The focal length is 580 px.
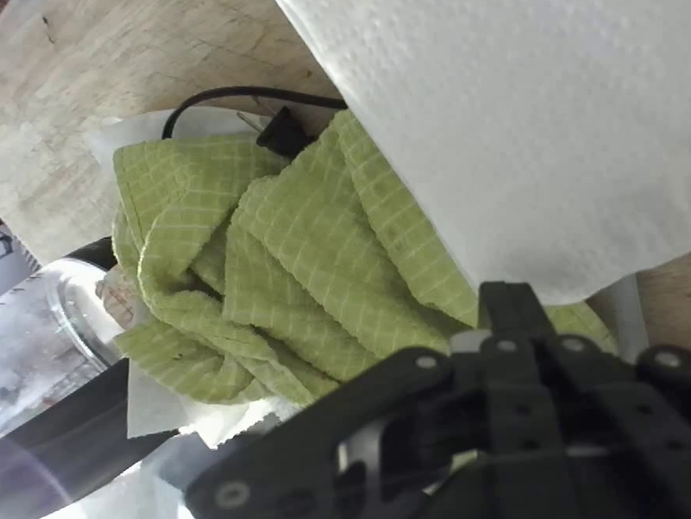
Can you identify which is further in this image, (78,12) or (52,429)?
(78,12)

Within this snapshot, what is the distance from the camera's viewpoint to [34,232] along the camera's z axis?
60.7 centimetres

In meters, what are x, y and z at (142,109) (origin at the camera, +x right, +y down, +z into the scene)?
(-0.139, -0.104, 0.414)

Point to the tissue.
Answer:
(602, 118)

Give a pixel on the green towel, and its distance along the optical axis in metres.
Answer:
(305, 260), 0.303 metres

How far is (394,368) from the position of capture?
117 mm

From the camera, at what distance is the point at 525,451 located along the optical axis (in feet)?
0.279

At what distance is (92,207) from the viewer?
0.524m

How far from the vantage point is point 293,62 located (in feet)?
1.052

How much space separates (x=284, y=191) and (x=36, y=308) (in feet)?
0.982

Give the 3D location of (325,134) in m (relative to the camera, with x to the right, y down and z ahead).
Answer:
(-0.010, -0.067, 0.312)

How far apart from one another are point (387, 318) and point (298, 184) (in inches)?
3.40

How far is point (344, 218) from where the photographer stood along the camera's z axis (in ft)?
1.011

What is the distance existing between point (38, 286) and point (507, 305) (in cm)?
43.7

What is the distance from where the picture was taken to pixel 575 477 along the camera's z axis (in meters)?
0.084

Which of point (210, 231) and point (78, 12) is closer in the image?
point (210, 231)

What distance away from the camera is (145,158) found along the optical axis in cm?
36.7

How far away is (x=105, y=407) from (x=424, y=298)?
0.667 feet

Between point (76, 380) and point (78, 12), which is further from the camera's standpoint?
point (76, 380)
